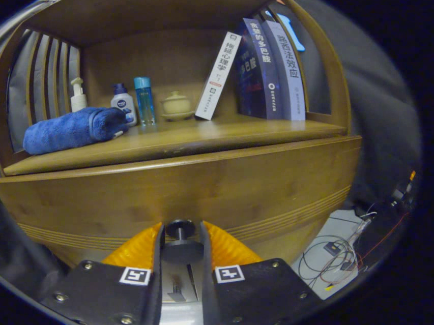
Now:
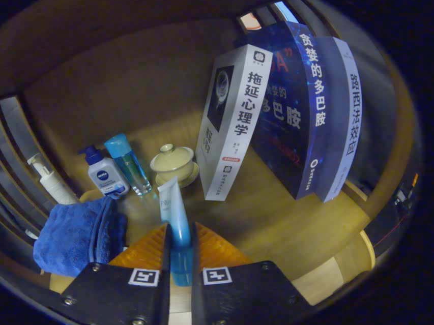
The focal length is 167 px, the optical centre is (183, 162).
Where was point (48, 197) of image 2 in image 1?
[69, 110]
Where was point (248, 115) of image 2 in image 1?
[226, 61]
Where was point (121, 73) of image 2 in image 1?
[157, 51]
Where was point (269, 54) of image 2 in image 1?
[239, 36]
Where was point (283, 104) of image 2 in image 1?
[248, 60]
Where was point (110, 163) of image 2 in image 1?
[130, 95]
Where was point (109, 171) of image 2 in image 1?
[127, 101]
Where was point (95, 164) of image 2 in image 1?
[119, 94]
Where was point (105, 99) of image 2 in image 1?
[141, 64]
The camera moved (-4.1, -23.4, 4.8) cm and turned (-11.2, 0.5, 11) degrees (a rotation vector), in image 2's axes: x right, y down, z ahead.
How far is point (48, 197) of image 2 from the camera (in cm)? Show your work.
In image 1: (69, 110)
Lens distortion: too large to triangulate
Depth by eye ≈ 26.7 cm
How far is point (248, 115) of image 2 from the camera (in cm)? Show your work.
In image 1: (226, 61)
Lens distortion: too large to triangulate
Depth by eye ≈ 17.3 cm
